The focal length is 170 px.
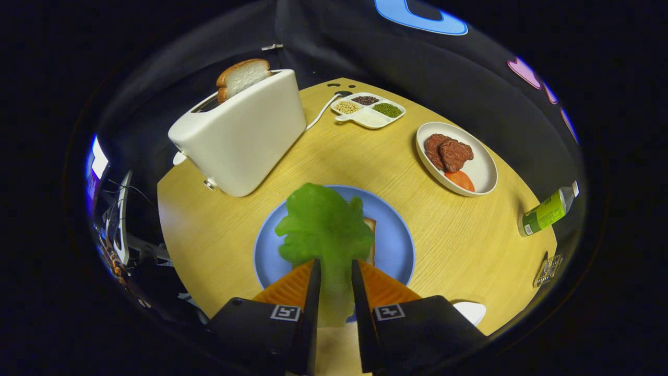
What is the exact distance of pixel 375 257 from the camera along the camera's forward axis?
0.196 m

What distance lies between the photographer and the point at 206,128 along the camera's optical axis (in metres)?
0.129

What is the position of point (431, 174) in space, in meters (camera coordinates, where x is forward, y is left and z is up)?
(0.275, -0.167, 0.042)

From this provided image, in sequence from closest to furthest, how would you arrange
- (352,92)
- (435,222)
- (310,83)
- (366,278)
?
1. (366,278)
2. (435,222)
3. (352,92)
4. (310,83)

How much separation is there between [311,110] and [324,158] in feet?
0.649

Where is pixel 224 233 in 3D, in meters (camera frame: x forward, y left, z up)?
(0.218, 0.178, -0.068)

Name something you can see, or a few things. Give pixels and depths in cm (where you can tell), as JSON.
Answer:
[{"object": "bread slice", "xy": [243, 77]}, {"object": "blue plate", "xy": [396, 245], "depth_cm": 19.6}, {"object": "toaster", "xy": [239, 136], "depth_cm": 17.6}]

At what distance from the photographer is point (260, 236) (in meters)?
0.182

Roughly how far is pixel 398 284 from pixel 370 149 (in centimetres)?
26.7

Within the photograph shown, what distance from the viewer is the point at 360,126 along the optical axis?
341 millimetres

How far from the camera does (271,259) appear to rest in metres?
0.185

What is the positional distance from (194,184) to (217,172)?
17.8cm

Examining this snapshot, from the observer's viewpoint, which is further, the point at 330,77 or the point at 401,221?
the point at 330,77

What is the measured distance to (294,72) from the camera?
19.7 cm

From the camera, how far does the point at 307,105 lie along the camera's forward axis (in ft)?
1.294

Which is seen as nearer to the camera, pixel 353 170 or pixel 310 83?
pixel 353 170

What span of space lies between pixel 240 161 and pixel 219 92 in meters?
0.116

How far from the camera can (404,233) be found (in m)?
0.192
